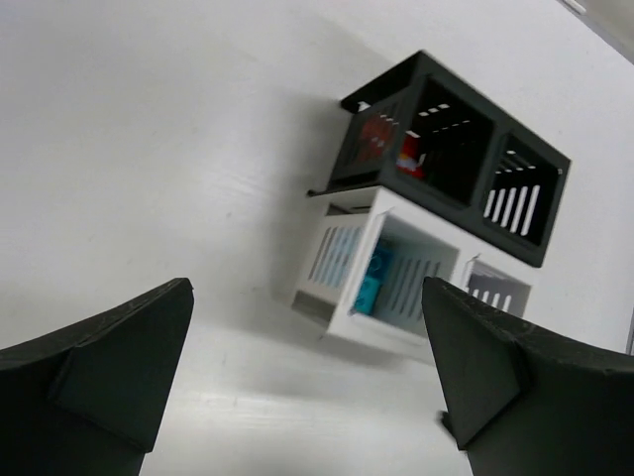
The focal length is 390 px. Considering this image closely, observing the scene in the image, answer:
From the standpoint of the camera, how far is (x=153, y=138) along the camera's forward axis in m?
0.327

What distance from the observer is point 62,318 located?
30.4cm

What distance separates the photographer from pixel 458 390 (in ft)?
0.370

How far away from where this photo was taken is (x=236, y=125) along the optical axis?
356 mm

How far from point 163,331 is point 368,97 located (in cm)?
30.9

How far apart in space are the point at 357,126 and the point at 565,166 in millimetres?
195

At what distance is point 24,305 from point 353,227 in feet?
0.851

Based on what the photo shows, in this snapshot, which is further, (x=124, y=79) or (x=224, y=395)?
(x=224, y=395)

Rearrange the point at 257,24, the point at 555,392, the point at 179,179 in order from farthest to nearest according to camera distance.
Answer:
the point at 257,24 > the point at 179,179 > the point at 555,392

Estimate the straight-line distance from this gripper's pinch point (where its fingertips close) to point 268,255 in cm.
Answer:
22.8

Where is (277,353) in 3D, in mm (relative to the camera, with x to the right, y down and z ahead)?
(-41, 108, 380)

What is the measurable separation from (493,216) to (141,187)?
33.9 centimetres

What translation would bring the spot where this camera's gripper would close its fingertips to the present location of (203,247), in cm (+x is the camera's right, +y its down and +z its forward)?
(-9.8, -1.3, 19.8)

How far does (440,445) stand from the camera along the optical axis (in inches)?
18.52

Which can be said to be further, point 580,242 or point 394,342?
point 580,242

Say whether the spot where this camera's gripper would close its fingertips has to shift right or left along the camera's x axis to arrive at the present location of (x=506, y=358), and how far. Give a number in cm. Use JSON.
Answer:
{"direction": "right", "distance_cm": 4.6}

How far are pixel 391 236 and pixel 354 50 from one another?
8.24 inches

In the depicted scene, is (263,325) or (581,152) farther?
(581,152)

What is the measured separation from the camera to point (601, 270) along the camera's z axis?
59.9 cm

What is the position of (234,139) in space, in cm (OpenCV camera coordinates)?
(-7.9, -9.6, 35.6)

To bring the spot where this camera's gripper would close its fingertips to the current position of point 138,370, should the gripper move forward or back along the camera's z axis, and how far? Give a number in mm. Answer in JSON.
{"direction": "back", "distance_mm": 42}

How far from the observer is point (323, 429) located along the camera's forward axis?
40.3cm

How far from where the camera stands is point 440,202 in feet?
0.967

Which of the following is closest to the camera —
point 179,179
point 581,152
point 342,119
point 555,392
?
point 555,392

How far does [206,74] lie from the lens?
344 mm

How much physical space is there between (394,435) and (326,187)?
29.1cm

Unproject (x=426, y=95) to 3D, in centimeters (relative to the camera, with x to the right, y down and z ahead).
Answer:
(8.6, -11.9, 31.0)
